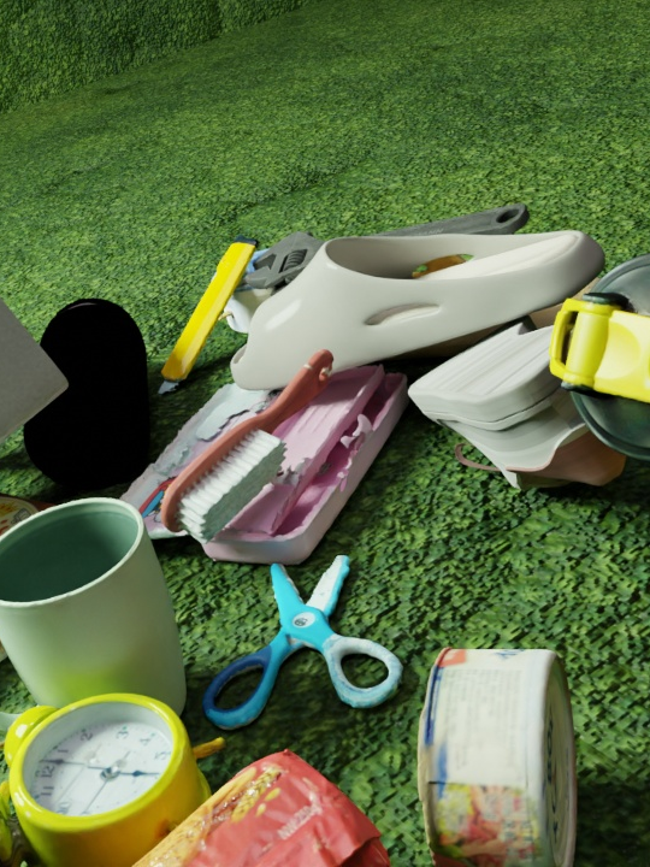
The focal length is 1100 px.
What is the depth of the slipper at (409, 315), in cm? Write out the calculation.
Opposite edges: (231, 360), (604, 256)
Real span across the line of sight: about 25.6 cm
Apparent span = sqrt((604 - 231)^2 + (360 - 256)^2) = 387 px
Depth = focal length * real span / apparent span = 1100 * 25.6 / 387 = 72.8 cm
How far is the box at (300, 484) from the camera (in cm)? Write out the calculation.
Opposite edges: (379, 365), (207, 556)
Real span across the line of sight: about 16.8 cm
Apparent span = sqrt((379 - 207)^2 + (556 - 365)^2) = 257 px
Depth = focal length * real span / apparent span = 1100 * 16.8 / 257 = 71.9 cm
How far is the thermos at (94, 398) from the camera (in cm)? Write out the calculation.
Opposite edges: (85, 298), (85, 492)
Real span across the line of sight: about 14.8 cm
Apparent span = 492 - 298 = 194 px
Depth = focal length * real span / apparent span = 1100 * 14.8 / 194 = 83.9 cm
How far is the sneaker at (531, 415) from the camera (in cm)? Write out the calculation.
Opposite edges: (510, 326), (600, 485)
Real span across the line of sight: about 10.8 cm
Apparent span = sqrt((600 - 510)^2 + (485 - 326)^2) = 183 px
Depth = focal length * real span / apparent span = 1100 * 10.8 / 183 = 64.9 cm
